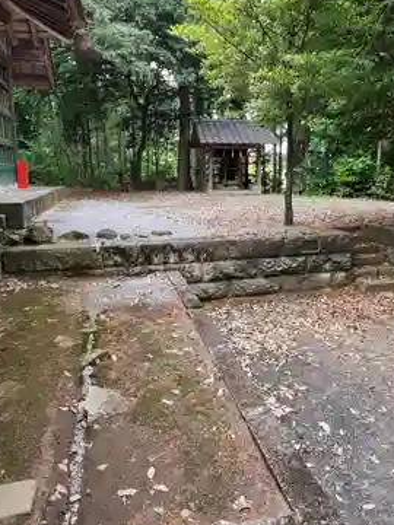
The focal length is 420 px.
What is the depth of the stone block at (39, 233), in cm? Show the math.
Edge pixels: (25, 233), (53, 233)
Actual size parallel to the image plane ≈ 29.3 cm
Apparent size = 53 - 25 = 28 px
Depth = focal length · actual size / apparent size = 420 · 29.3 / 28 = 439.5 cm
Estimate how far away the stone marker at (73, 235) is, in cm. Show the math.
Edge pixels: (57, 237), (89, 237)
Actual size parallel to the image plane ≈ 34.0 cm
Apparent size = 89 - 57 = 32 px
Depth = focal length · actual size / apparent size = 420 · 34.0 / 32 = 446.2 cm
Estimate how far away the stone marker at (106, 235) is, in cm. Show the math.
Edge pixels: (96, 233), (117, 235)
Actual size parallel to the image plane ≈ 23.8 cm
Apparent size = √((117 - 96)² + (235 - 233)²) = 21 px
Depth = focal length · actual size / apparent size = 420 · 23.8 / 21 = 476.0 cm
